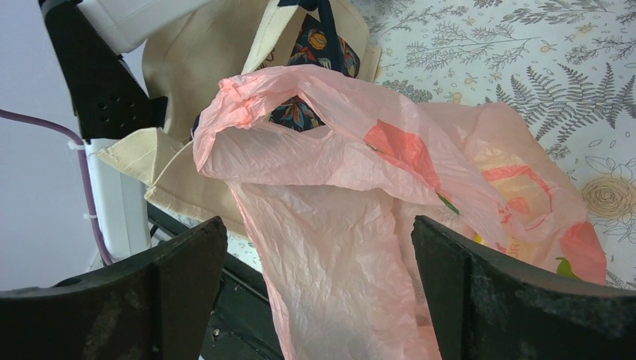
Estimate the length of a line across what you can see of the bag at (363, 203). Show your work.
Real size ~ 28.0 cm
Endpoints: (258, 252), (527, 129)
Size in pixels = sqrt((527 - 258)**2 + (252 - 129)**2) = 296 px
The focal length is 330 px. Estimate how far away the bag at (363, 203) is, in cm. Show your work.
Depth = focal length * real size / size in pixels = 330 * 28.0 / 296 = 31.2 cm
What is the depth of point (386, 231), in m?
0.365
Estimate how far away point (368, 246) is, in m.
0.363
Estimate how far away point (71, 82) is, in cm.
27.7
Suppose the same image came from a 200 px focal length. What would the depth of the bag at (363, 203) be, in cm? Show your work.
Depth = focal length * real size / size in pixels = 200 * 28.0 / 296 = 18.9 cm
